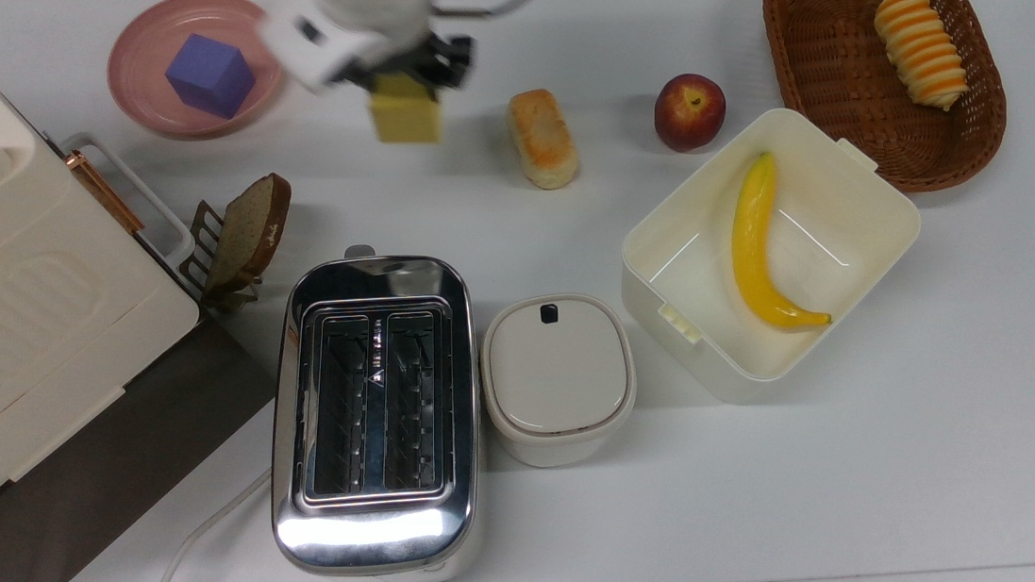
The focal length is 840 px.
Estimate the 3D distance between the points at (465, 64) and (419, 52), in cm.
5.9
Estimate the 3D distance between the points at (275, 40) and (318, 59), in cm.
3.5
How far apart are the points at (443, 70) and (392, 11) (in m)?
0.192
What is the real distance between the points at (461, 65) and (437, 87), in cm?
5.8
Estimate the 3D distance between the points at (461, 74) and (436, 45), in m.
0.038
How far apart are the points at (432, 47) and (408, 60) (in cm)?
3.7
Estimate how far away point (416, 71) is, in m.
0.724
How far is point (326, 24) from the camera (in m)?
0.595
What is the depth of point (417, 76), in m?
0.739
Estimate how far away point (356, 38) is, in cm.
59.4
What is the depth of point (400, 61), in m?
0.666
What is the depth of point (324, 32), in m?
0.597
